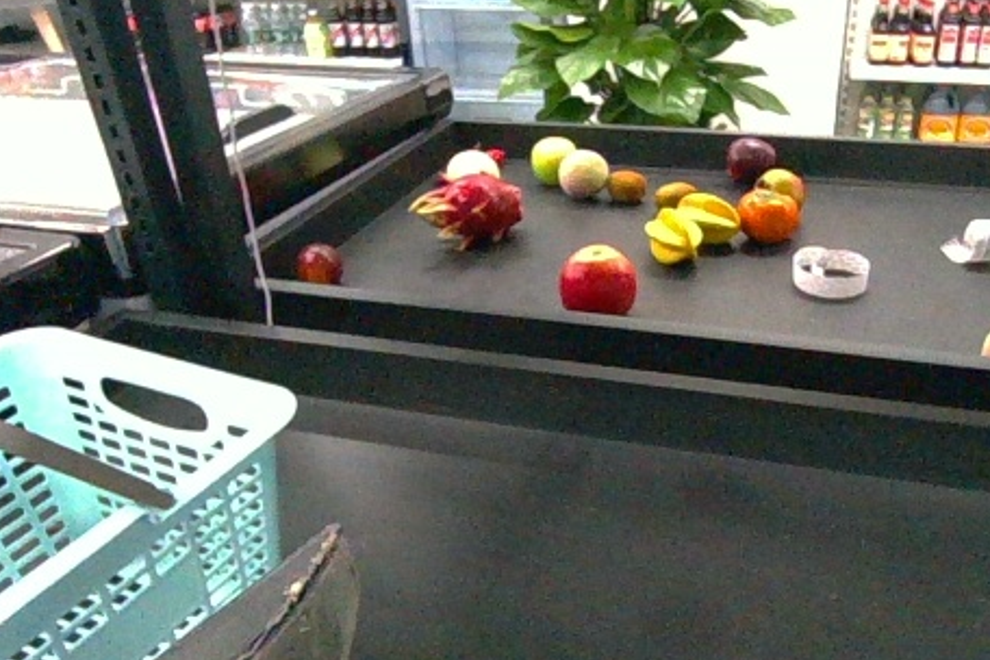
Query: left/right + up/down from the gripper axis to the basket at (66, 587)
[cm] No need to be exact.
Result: left by 28; down by 24
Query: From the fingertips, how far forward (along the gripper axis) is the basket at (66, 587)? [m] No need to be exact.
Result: 0.23
